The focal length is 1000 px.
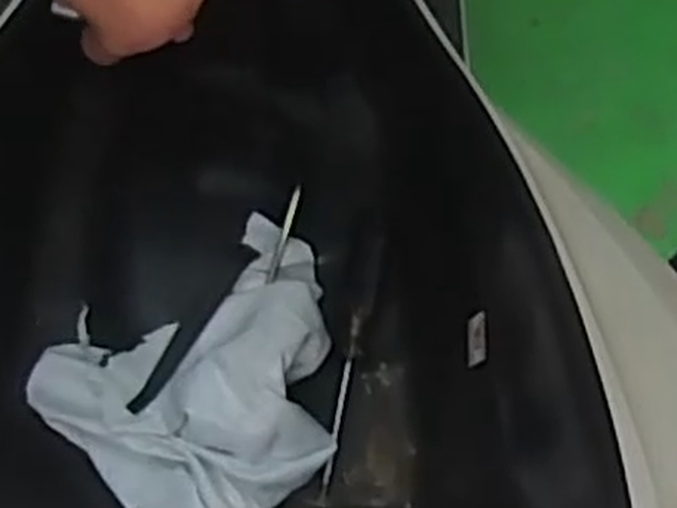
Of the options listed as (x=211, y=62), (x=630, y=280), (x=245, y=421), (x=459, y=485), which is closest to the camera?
(x=630, y=280)

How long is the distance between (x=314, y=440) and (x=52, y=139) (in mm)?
259

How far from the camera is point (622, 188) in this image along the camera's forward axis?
1.498 m

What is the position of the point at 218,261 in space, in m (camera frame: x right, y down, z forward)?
(-0.077, 0.005, 0.639)

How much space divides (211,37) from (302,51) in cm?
6.6

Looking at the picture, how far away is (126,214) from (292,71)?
0.160m

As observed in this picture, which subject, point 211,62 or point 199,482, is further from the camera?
point 211,62

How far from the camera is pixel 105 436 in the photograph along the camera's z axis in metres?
0.583

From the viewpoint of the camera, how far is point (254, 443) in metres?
0.572

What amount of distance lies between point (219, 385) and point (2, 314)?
0.160m

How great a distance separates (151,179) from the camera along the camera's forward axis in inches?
25.72

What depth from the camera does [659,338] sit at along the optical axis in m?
0.445

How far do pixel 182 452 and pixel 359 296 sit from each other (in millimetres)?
153

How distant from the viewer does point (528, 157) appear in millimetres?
501

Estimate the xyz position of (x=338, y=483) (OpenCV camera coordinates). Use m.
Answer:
(-0.001, 0.141, 0.623)

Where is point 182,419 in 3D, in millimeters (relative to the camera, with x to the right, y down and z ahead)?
(-89, 94, 568)

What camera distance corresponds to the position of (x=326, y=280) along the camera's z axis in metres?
0.651

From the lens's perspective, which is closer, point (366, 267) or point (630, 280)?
point (630, 280)

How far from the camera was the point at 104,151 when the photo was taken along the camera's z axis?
25.80 inches

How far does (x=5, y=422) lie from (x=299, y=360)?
7.13 inches

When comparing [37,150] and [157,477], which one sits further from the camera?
[37,150]

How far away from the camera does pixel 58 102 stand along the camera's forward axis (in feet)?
2.146

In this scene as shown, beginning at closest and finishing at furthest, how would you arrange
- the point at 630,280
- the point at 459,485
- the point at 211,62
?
the point at 630,280, the point at 459,485, the point at 211,62
